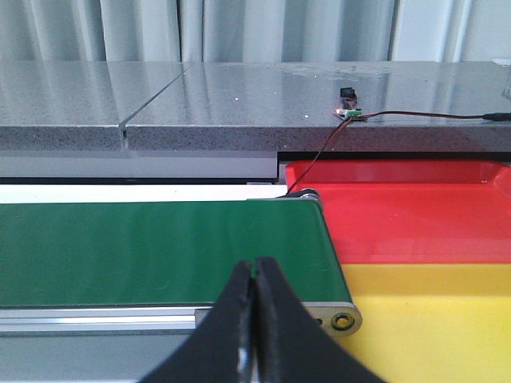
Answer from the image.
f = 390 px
<question>How much up or down, in gripper terms, separates the jaws' aim from the yellow tray located at <437, 325>?</question>
<answer>down: 161 millimetres</answer>
<question>What's the forward offset of the yellow tray located at <437, 325> from the fingertips along the tool axis?</question>
<answer>177 millimetres</answer>
<question>The yellow tray located at <437, 325>, left of the hand or right of it?</question>
<answer>right</answer>
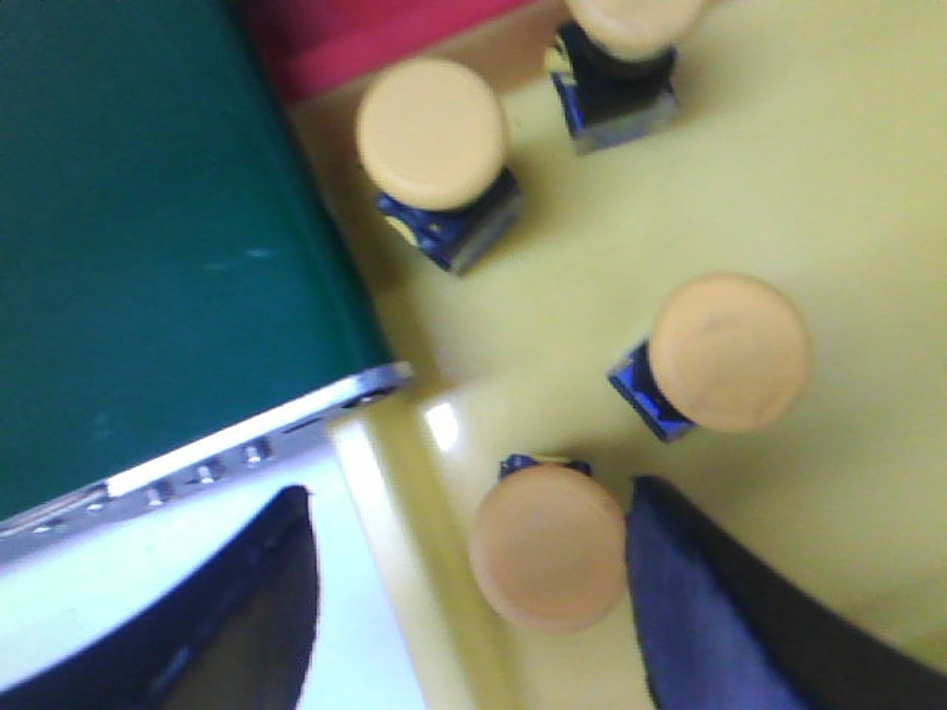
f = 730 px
<question>How much up or down, in gripper terms, separates the jaws' aim from the yellow cap located at <548, 540>?</question>
<answer>down: 35 millimetres</answer>
<question>What's the forward offset of the yellow button located at <429, 122> from the fingertips along the tool axis?</question>
<answer>93 millimetres</answer>
<question>The yellow button located at <429, 122>, left of the hand or right of it?</question>
<answer>left</answer>
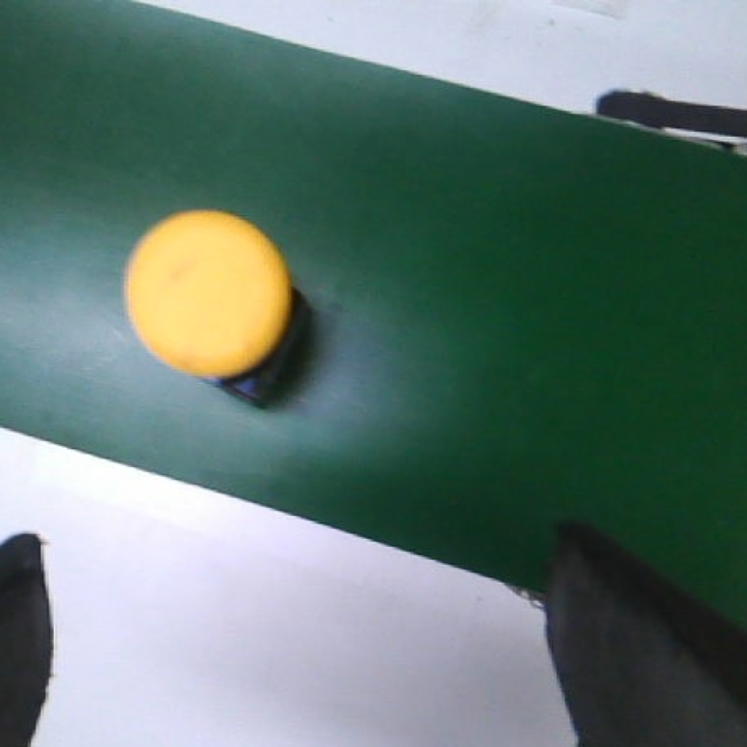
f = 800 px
<question>How much up or down, in gripper terms, separates the jaws' aim from the yellow button located at <205, 280>?</question>
<answer>up: 30 millimetres</answer>
<question>What's the forward offset of the yellow button located at <205, 280> from the fingertips along the tool axis?</question>
<answer>65 millimetres</answer>
<question>The yellow button located at <205, 280>, left of the hand or right of it?</question>
<answer>left</answer>
